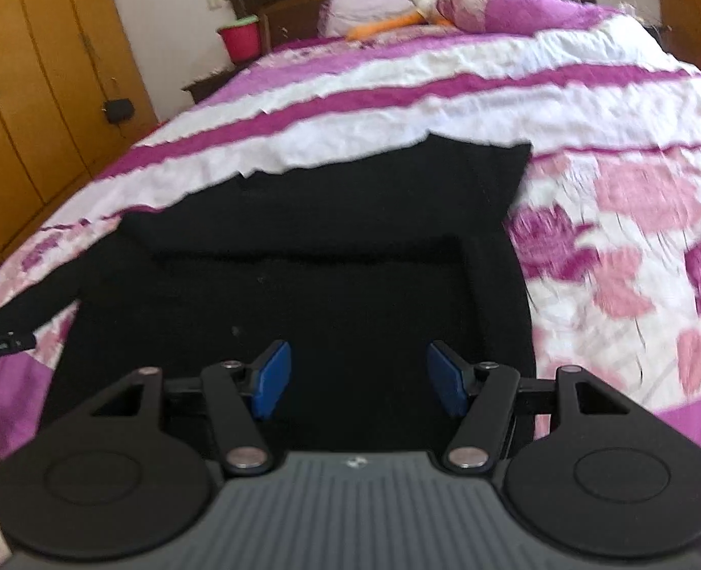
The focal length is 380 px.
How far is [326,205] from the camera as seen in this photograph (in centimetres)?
35.9

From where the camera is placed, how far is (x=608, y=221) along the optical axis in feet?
0.804

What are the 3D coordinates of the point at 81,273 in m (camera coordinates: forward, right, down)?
(0.381, -0.332, -0.008)

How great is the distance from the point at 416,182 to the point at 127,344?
302 mm

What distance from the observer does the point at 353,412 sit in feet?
0.641

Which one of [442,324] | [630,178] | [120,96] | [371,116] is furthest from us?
[120,96]

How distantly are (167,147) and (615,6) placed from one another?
2.374 metres

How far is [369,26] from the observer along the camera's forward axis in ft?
4.334

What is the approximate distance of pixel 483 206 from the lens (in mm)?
291

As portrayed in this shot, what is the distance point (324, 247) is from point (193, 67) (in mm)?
2528

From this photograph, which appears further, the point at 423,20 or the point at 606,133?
the point at 423,20

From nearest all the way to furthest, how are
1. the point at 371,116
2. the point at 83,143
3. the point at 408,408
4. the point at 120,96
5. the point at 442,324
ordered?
the point at 408,408 < the point at 442,324 < the point at 371,116 < the point at 83,143 < the point at 120,96

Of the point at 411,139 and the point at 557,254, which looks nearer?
the point at 557,254

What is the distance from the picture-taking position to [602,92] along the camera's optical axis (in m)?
0.404

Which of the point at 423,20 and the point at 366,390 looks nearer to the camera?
the point at 366,390

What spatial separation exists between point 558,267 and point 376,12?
1.830 metres

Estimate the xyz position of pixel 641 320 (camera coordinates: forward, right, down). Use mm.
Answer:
(180, 176, 26)

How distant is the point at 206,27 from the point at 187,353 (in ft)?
8.170

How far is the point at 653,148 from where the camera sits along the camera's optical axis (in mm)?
293

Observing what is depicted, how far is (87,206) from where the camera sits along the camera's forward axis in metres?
0.654

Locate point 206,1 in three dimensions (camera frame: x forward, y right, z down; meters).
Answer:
(1.758, -0.930, -1.760)

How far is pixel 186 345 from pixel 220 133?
24.38 inches

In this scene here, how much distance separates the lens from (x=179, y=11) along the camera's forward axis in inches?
71.44
